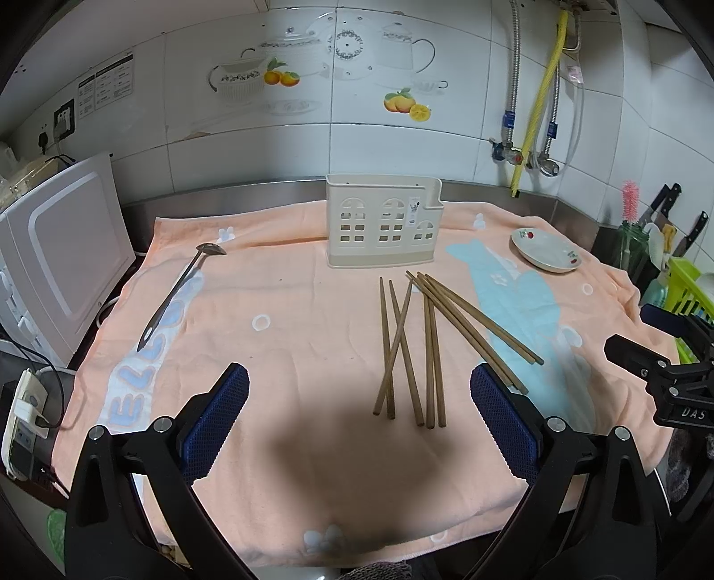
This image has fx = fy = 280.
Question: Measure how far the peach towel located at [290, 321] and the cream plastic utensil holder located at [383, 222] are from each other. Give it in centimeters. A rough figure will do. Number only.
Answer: 20

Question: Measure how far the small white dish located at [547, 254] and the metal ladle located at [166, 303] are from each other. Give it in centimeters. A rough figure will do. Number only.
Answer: 76

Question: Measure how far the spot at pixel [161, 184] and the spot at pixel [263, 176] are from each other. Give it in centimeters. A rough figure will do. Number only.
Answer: 23

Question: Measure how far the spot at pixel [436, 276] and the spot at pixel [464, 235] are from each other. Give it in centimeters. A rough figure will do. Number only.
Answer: 20

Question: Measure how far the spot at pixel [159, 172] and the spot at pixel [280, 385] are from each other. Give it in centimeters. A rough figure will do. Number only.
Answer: 49

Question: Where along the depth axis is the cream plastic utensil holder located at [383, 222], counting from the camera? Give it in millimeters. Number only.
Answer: 414

